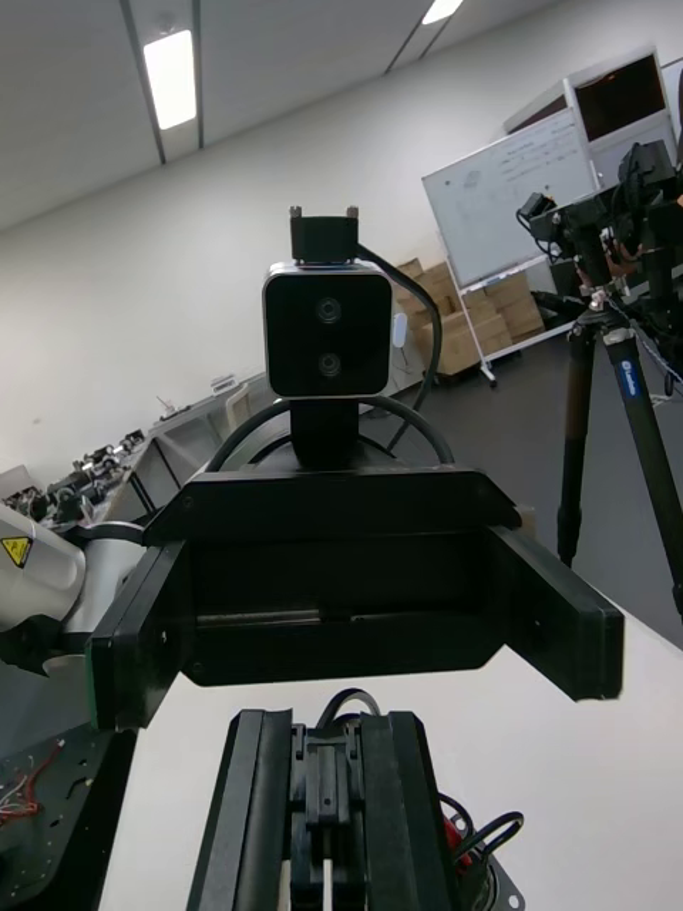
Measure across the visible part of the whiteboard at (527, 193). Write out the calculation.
Physical span: about 126.2 cm
Opposite edges: (441, 234), (589, 164)
Apparent span = sqrt((589 - 441)^2 + (234 - 164)^2) = 164 px
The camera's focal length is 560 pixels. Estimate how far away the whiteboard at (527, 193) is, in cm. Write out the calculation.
Depth = focal length * physical span / apparent span = 560 * 126.2 / 164 = 430.9 cm
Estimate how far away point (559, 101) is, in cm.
442.3
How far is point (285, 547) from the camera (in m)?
0.169
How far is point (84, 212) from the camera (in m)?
4.625
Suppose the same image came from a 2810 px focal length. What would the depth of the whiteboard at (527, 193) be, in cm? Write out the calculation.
Depth = focal length * physical span / apparent span = 2810 * 126.2 / 164 = 2162.3 cm
